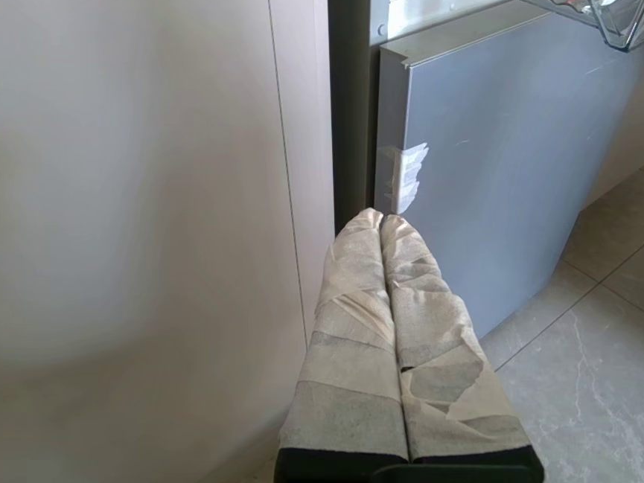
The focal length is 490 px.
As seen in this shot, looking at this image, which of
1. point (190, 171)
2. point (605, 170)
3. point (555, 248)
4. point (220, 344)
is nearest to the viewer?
point (190, 171)

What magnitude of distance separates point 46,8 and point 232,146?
202mm

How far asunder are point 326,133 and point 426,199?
16.1cm

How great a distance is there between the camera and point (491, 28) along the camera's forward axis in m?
0.561

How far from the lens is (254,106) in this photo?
20.01 inches

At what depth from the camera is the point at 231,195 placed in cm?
55.4

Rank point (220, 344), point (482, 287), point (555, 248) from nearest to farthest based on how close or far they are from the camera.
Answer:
point (220, 344) → point (482, 287) → point (555, 248)

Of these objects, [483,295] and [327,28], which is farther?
[483,295]

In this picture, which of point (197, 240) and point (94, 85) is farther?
point (197, 240)

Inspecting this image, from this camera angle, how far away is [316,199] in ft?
2.125

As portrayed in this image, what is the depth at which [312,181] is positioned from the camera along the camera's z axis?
2.045ft

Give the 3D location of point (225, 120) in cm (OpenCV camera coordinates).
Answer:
(-9.6, -12.0, 49.4)

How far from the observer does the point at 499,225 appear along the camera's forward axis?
847 millimetres

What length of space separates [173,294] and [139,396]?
0.167m

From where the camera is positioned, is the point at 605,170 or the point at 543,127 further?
the point at 605,170

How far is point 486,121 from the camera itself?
2.092 ft

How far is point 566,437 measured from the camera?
1000mm

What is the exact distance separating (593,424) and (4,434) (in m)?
1.051

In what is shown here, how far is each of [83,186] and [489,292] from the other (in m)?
0.804

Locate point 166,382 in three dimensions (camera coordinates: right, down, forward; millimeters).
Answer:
(-210, 189, 663)

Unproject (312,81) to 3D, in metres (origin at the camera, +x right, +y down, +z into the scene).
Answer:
(-0.011, -0.172, 0.537)

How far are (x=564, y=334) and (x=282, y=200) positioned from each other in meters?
0.906

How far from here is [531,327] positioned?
47.49 inches
